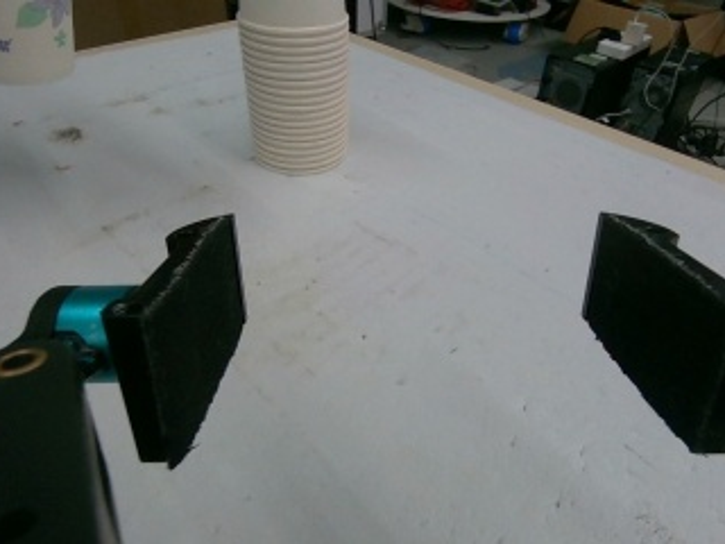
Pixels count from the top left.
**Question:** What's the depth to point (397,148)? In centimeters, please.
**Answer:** 39.5 centimeters.

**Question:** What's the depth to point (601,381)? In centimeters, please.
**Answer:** 22.7 centimeters.

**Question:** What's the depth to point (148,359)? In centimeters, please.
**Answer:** 7.1 centimeters.

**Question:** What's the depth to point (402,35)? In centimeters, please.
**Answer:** 287.5 centimeters.

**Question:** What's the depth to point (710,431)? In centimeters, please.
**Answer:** 7.6 centimeters.

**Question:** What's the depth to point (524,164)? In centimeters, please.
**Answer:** 38.0 centimeters.

